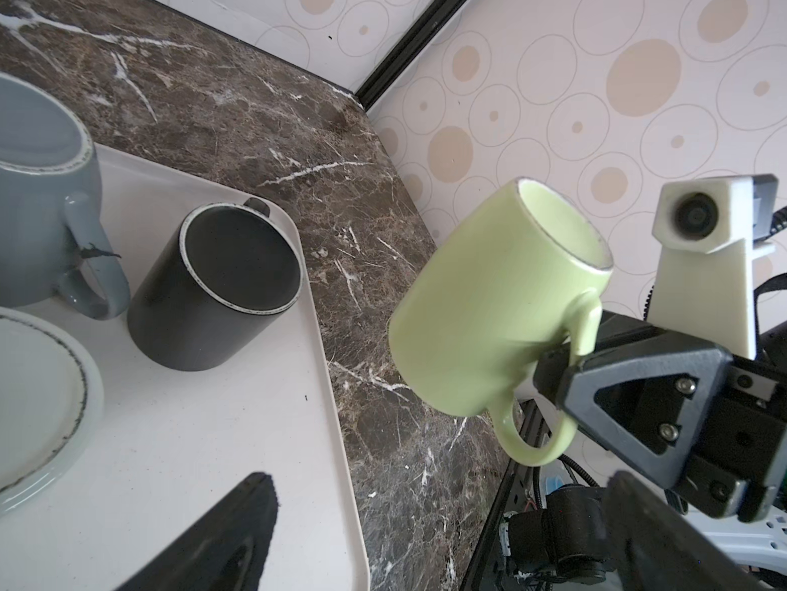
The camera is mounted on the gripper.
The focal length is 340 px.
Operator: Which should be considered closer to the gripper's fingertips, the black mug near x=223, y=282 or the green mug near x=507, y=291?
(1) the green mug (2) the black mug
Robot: 1
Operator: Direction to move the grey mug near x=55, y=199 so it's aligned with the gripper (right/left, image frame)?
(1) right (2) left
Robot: 1
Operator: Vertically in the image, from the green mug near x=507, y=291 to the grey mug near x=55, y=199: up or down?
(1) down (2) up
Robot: 2
